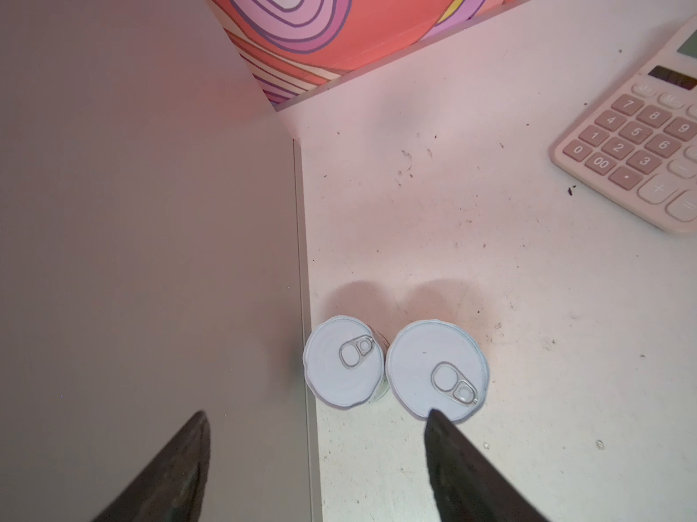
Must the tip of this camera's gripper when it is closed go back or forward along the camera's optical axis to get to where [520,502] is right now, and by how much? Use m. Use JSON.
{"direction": "back", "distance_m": 0.029}

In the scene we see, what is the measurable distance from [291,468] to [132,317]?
0.196 m

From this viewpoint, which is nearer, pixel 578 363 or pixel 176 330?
pixel 176 330

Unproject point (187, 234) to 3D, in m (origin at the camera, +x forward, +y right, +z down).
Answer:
(0.177, -0.104, -0.016)

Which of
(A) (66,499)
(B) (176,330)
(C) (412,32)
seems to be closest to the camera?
(A) (66,499)

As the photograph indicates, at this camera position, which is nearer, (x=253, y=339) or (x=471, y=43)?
(x=253, y=339)

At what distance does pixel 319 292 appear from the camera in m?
0.355

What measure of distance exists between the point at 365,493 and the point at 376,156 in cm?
35.1

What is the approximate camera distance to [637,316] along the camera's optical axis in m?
0.270

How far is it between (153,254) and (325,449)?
25.2 centimetres

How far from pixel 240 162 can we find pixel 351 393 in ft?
0.712

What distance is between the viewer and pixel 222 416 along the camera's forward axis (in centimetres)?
17.8

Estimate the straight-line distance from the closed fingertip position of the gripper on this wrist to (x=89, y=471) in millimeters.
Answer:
91

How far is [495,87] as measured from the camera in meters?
0.372

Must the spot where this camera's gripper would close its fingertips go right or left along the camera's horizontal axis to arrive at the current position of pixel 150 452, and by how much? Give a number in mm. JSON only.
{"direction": "left", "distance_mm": 80}

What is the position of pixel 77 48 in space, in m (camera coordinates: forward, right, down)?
(0.126, -0.132, -0.097)

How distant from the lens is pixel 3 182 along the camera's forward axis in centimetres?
9.0

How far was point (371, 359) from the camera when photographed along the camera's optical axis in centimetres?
25.6

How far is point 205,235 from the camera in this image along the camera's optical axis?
193mm

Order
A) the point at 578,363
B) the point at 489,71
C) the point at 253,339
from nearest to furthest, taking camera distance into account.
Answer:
the point at 253,339, the point at 578,363, the point at 489,71

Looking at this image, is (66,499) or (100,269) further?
(100,269)

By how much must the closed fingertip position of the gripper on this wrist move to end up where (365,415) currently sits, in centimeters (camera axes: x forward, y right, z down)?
(20.6, 2.8, 9.5)

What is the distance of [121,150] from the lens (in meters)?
0.140

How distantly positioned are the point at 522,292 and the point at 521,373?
0.226 feet

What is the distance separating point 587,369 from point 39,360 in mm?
354

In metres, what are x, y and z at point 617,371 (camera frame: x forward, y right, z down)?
(0.263, 0.210, 0.082)

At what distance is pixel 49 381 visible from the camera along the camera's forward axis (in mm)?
94
